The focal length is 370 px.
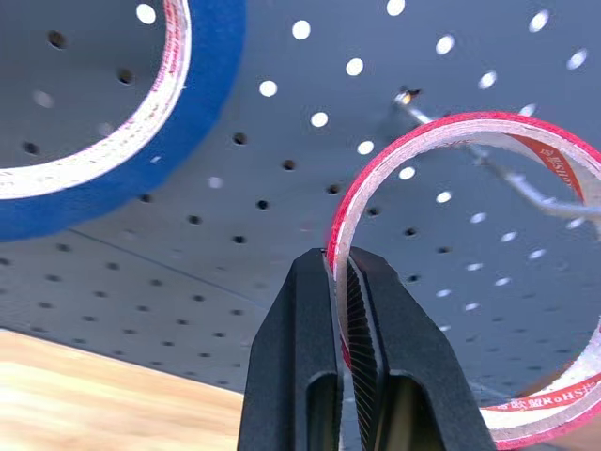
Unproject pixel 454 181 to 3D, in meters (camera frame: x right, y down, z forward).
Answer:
(0.067, -0.018, 0.156)

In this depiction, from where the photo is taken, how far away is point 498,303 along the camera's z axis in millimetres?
212

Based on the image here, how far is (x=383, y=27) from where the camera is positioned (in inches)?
4.76

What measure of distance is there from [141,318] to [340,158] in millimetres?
148

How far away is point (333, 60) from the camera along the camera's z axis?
0.126 metres

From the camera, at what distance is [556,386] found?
9.2 centimetres

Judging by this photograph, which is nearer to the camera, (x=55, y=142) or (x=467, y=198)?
(x=55, y=142)

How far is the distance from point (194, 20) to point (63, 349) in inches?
8.46

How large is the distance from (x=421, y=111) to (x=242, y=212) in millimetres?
82

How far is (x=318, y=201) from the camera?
0.159 meters

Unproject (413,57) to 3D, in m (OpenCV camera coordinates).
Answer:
(0.041, -0.058, 0.127)

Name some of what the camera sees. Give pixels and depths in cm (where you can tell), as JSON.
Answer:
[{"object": "small metal hook", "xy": [420, 115], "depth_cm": 13.9}, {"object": "blue tape roll", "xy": [113, 141]}]

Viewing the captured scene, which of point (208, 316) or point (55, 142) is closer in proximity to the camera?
point (55, 142)

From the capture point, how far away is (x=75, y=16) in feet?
0.366

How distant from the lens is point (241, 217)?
0.162 m

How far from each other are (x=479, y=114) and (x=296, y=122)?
0.068 meters

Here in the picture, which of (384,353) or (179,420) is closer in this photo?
(384,353)

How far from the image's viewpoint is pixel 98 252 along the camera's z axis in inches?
6.93
